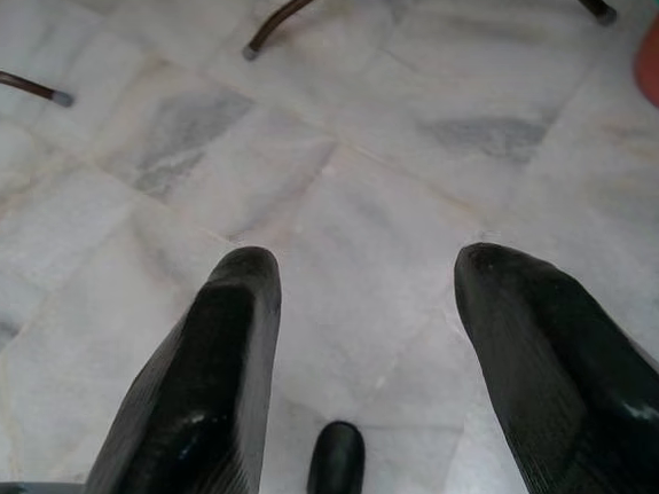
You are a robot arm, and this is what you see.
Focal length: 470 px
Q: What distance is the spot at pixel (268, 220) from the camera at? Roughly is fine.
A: roughly 77 centimetres
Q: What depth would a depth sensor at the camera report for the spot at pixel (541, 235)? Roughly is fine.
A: roughly 70 centimetres
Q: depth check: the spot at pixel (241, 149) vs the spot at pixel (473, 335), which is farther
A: the spot at pixel (241, 149)
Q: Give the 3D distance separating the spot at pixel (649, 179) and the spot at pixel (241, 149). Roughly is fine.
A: roughly 67 centimetres
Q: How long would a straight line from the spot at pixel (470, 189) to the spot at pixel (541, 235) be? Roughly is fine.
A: roughly 13 centimetres
